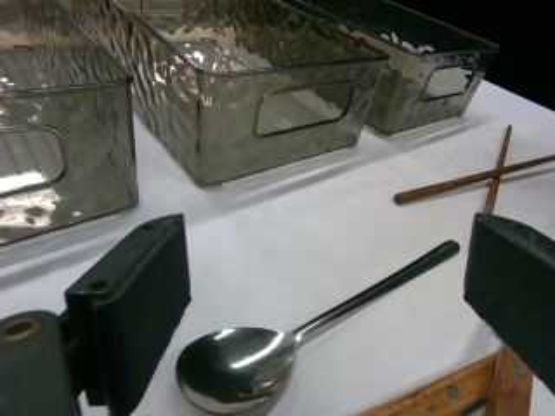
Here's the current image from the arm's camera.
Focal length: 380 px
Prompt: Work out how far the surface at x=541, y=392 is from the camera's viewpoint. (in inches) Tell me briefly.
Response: Approximately 6.6 inches.

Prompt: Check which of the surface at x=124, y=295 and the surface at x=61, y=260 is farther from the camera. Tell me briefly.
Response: Looks like the surface at x=61, y=260.

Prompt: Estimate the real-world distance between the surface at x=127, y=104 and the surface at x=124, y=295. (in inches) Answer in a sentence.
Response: The distance is about 5.5 inches.

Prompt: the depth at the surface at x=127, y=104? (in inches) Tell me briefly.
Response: Depth: 7.1 inches.

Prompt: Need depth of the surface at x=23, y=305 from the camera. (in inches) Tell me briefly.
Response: Roughly 6.5 inches.

